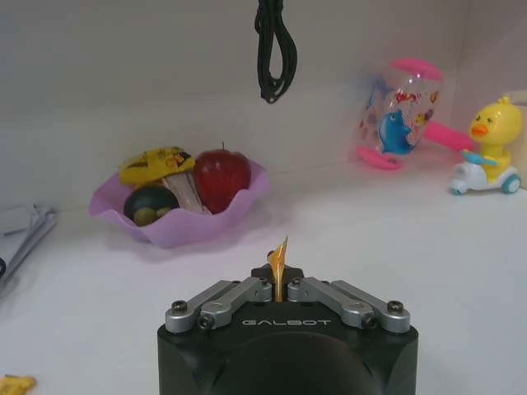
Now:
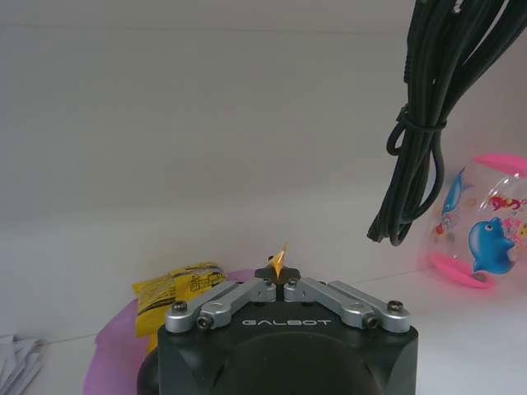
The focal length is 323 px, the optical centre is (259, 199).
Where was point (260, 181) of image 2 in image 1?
[210, 83]
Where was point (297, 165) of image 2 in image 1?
[240, 70]
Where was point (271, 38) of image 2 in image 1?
out of view
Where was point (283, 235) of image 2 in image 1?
[233, 129]
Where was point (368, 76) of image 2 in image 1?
out of view
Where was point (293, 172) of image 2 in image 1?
[237, 75]
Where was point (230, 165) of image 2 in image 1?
[185, 70]
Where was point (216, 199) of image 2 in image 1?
[176, 98]
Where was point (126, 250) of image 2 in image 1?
[108, 140]
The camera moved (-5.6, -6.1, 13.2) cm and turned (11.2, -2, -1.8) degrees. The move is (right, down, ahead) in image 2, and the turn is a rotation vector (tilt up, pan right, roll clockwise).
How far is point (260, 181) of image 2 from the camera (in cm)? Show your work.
In image 1: (210, 83)
Lens distortion: small
With the camera's turn undone = (210, 83) rotated by (-11.2, 2, 1.8) degrees = (226, 150)
Disparity in x = 226 − 260 = -34 px
Pixels from centre = 226 − 259 = -33 px
Depth = (focal length × move right − pixels from centre × move ahead) / disparity = (323 × (-5.6) − (-33) × 13.2) / (-34) = (-1808.8 − (-435.6)) / (-34) = -1373.2 / (-34) = 40.4 cm
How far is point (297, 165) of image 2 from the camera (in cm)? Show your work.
In image 1: (240, 70)
Lens distortion: small
With the camera's turn undone = (240, 70) rotated by (-11.2, 2, 1.8) degrees = (255, 139)
Disparity in x = 255 − 297 = -42 px
Pixels from centre = 255 − 259 = -4 px
Depth = (focal length × move right − pixels from centre × move ahead) / disparity = (323 × (-5.6) − (-4) × 13.2) / (-42) = (-1808.8 − (-52.8)) / (-42) = -1756 / (-42) = 41.8 cm
